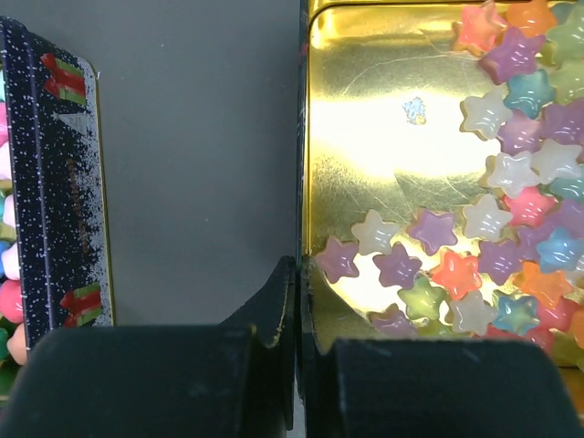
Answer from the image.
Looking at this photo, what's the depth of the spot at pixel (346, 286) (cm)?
Roughly 17.0 cm.
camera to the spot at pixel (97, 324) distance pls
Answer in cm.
About 18.8 cm.
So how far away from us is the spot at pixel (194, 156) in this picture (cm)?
Depth: 19.1 cm.
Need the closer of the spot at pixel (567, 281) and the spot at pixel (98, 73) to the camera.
the spot at pixel (567, 281)
